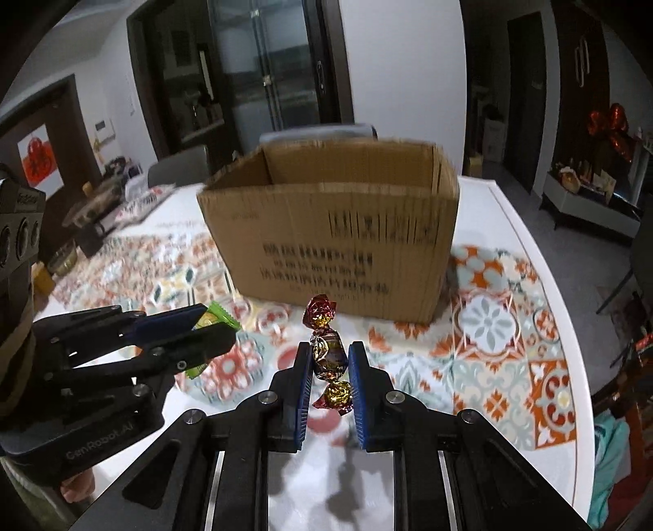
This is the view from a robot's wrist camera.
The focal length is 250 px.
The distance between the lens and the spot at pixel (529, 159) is 182.6 cm.
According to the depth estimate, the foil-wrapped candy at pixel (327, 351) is 11.9 cm from the camera.
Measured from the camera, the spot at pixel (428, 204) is 15.5 cm away.
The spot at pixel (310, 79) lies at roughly 108.7 cm from the camera.
